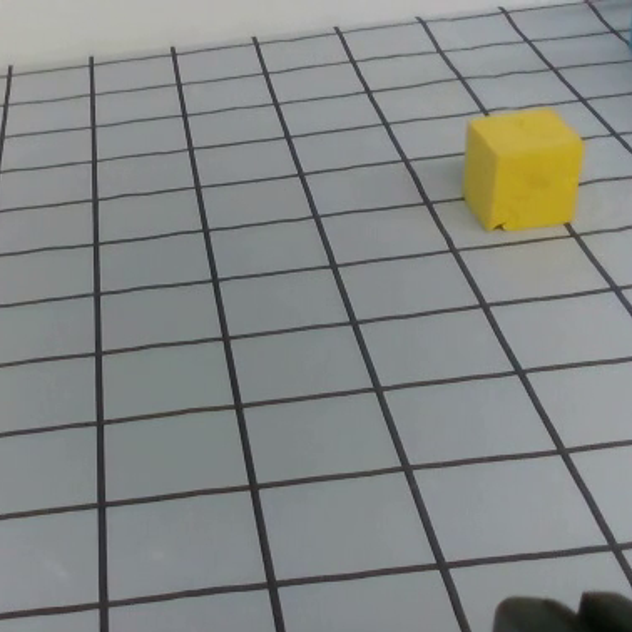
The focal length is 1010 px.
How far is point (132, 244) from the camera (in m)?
0.468
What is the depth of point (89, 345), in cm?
41.0
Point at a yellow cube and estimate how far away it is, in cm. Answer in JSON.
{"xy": [525, 166], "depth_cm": 42.3}
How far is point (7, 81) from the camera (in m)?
0.635
